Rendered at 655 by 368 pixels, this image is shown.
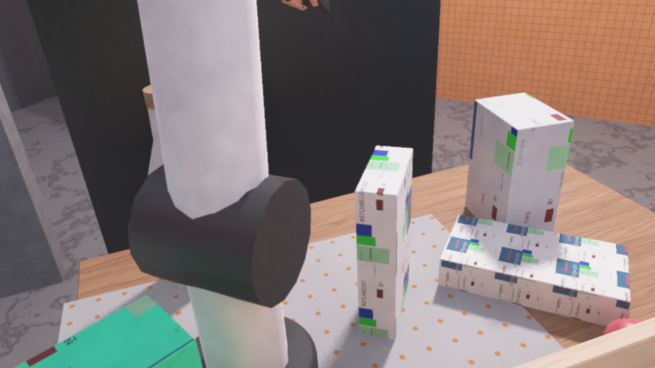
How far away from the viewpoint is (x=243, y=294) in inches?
13.61

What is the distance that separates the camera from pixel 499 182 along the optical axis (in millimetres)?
613

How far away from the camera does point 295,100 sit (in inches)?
39.82

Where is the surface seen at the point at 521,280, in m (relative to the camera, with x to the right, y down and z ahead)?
(0.197, 0.098, 0.529)

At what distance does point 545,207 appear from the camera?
0.62 meters

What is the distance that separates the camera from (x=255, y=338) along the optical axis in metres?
0.40

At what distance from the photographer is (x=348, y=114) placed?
1.07m

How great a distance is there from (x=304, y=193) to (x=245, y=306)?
94mm

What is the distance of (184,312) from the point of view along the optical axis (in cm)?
56.0

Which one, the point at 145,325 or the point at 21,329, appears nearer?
the point at 145,325

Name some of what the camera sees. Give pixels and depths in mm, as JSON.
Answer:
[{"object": "box", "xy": [537, 270], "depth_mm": 536}]

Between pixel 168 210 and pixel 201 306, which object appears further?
pixel 201 306

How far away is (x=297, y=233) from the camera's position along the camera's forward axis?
1.274 feet

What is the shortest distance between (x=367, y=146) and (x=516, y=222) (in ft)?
1.76

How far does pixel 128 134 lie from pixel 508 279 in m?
0.69

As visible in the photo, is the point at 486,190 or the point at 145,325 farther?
the point at 486,190

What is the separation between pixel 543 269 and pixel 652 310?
11.4 cm

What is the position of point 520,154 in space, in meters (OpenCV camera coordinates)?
(0.212, -0.033, 0.572)
